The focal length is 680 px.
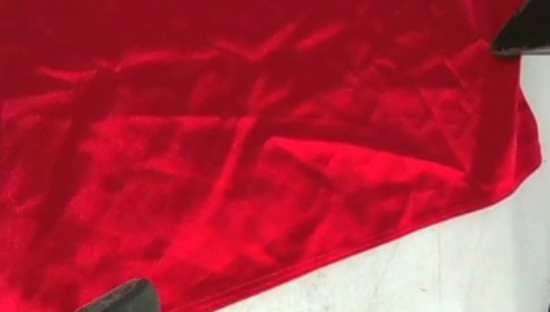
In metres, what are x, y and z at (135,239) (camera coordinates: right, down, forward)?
(-0.069, 0.043, 0.350)

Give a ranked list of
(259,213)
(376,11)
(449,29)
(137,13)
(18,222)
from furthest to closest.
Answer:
(449,29) → (376,11) → (259,213) → (137,13) → (18,222)

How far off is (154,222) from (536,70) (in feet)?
1.18

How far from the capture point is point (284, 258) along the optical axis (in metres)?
0.40

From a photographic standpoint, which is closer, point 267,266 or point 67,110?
point 67,110

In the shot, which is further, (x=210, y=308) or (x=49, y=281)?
(x=210, y=308)

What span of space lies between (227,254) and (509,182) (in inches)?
10.27

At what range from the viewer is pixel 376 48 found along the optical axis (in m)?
0.45

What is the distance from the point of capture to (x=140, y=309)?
5.49 inches

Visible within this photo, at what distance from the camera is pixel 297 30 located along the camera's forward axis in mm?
409

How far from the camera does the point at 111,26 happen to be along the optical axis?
1.130 feet

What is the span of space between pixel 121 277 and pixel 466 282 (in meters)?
0.28

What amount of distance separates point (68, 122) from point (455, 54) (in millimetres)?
281

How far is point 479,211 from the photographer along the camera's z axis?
0.51 m

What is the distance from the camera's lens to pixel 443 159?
18.99 inches

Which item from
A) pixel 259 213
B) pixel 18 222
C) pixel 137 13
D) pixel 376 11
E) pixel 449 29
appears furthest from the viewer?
pixel 449 29

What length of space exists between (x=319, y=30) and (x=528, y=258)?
28.0cm

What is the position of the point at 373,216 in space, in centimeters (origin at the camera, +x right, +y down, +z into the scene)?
(6.5, 4.0, 44.3)

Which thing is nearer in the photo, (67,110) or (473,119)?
(67,110)

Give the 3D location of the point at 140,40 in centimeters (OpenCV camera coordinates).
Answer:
(-6.5, -5.6, 35.3)

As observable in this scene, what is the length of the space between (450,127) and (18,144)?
29.4cm

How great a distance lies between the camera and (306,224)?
412 mm

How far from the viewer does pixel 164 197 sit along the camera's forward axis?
1.177 feet
